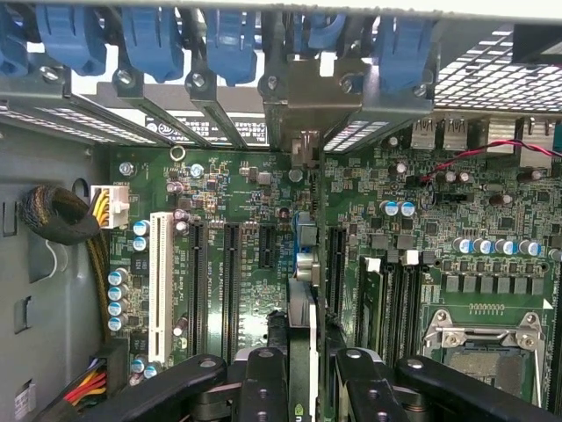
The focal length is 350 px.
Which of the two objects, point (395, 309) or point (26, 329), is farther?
point (395, 309)

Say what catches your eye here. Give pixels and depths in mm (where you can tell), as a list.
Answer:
- motherboard (238, 194): 205 mm
- gpu (303, 300)

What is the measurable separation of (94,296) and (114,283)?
16 millimetres

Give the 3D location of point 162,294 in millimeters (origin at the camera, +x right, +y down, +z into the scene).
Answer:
(-68, 46, 198)

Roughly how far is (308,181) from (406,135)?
2.38 inches

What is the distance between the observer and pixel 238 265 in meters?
0.21

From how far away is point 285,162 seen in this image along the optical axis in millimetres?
204

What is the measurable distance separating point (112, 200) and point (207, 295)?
77 mm

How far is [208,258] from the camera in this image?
207mm

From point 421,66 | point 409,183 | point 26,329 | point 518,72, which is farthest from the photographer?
point 409,183

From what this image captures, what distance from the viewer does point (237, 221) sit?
0.676 feet

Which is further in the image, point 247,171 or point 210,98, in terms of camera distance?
point 247,171

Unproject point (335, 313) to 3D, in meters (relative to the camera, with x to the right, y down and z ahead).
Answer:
(0.033, 0.059, 0.206)

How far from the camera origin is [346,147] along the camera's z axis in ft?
0.57

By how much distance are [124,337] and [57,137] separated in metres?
0.12

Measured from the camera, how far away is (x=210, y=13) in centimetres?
7.8

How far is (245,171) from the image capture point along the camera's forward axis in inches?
8.04

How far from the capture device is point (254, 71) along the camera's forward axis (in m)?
0.09
